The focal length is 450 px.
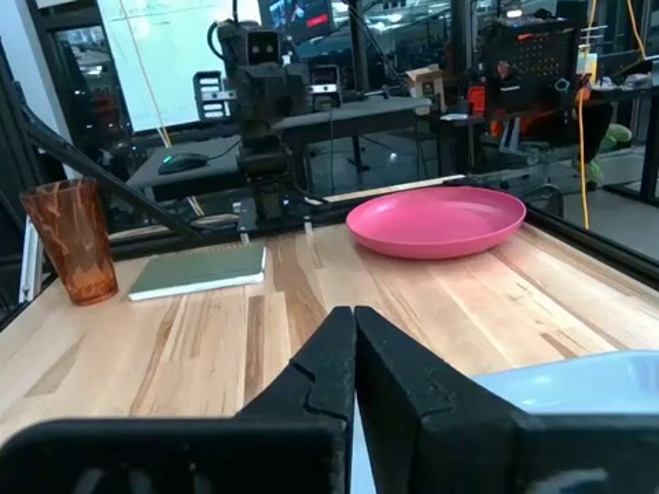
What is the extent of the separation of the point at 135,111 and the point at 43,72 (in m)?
0.729

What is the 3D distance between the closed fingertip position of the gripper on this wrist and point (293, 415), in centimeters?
5.3

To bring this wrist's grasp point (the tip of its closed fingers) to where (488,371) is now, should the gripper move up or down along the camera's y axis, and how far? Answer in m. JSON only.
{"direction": "down", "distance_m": 0.083}

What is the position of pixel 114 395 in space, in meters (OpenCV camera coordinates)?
(-0.195, 0.135, 0.392)

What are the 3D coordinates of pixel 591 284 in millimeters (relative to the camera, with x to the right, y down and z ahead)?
(274, 40, 475)

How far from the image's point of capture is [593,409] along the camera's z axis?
31.3 cm

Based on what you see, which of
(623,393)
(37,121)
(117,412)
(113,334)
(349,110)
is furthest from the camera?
(349,110)

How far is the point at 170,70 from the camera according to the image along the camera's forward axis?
10.598 ft

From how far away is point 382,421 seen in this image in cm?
7.7

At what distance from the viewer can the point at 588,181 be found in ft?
11.881

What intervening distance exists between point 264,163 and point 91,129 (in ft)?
11.051

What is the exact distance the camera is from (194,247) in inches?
29.62

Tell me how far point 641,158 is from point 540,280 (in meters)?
3.980

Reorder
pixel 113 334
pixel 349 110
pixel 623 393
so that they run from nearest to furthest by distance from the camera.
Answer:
pixel 623 393 → pixel 113 334 → pixel 349 110

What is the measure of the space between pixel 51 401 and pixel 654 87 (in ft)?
11.338

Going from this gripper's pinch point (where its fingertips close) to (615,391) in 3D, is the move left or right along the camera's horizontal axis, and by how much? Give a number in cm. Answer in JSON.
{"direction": "right", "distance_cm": 19.7}

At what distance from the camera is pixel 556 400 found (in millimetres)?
316

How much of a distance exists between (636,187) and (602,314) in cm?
377.9

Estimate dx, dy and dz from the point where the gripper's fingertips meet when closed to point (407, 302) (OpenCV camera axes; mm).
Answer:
(78, 42, 380)

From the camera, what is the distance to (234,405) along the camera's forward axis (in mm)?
363

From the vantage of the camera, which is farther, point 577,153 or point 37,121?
point 577,153

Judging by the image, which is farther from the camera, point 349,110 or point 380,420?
point 349,110

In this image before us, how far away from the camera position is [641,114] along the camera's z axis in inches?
149.30

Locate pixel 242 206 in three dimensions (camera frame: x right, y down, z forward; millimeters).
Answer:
(-170, -78, 855)

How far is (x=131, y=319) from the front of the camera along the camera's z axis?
53.0 cm

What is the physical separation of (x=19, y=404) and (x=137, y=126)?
133.46 inches

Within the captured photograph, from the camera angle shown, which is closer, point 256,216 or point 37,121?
point 37,121
